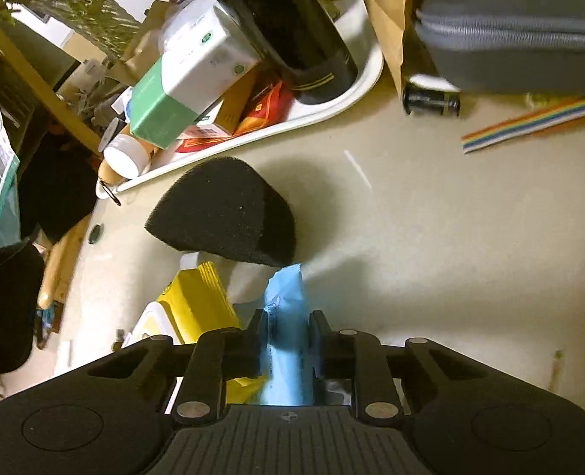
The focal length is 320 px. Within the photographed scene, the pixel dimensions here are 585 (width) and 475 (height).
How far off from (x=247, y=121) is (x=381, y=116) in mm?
127

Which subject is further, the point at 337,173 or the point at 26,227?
the point at 26,227

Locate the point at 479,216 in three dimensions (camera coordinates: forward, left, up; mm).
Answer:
(162, -107, 12)

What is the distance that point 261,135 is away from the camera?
26.1 centimetres

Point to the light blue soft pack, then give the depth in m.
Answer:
(285, 330), 0.143 m

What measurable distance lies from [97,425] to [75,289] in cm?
44.8

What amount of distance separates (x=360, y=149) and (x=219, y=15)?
0.18 metres

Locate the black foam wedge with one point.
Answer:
(225,212)

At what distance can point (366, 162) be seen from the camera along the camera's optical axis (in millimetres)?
217

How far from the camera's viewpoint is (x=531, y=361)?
0.12 meters

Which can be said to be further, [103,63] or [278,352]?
[103,63]

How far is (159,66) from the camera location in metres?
0.27

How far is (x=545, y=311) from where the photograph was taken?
12.3cm

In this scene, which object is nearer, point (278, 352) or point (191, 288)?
point (278, 352)

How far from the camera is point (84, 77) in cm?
92.1

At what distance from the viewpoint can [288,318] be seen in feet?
0.47

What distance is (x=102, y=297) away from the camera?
333mm

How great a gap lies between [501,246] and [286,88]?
0.23 metres

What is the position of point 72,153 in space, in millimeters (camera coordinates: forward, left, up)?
(599, 507, 196)
